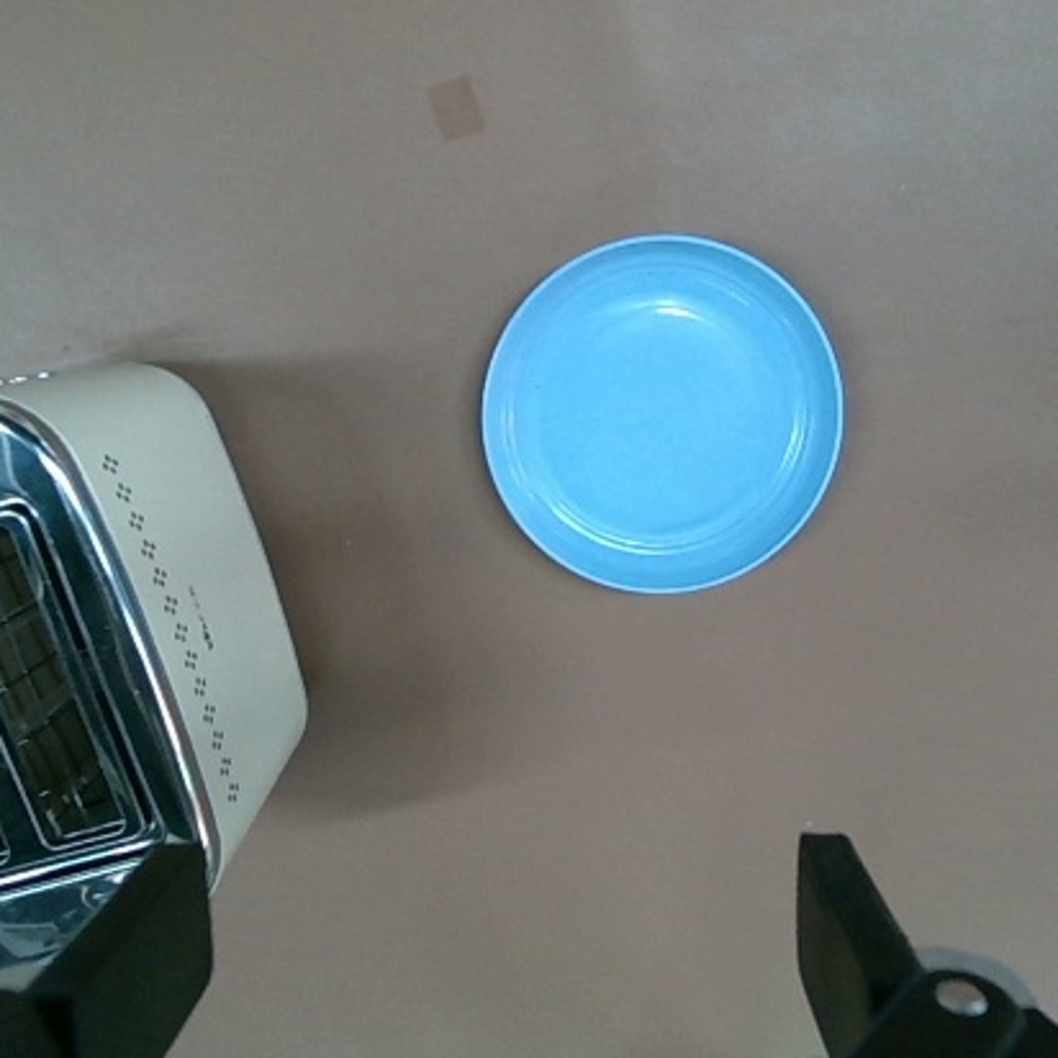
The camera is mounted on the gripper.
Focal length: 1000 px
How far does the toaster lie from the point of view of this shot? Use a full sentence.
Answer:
The camera sees the toaster at a depth of 0.391 m.
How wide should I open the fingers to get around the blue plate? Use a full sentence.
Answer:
The span of the blue plate from edge to edge is 0.198 m.
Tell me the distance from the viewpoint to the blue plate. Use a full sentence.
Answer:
The distance between the lens and the blue plate is 0.560 m.
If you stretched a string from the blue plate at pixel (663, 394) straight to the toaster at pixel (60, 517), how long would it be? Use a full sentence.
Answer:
The estimated distance from the toaster at pixel (60, 517) to the blue plate at pixel (663, 394) is 0.311 m.
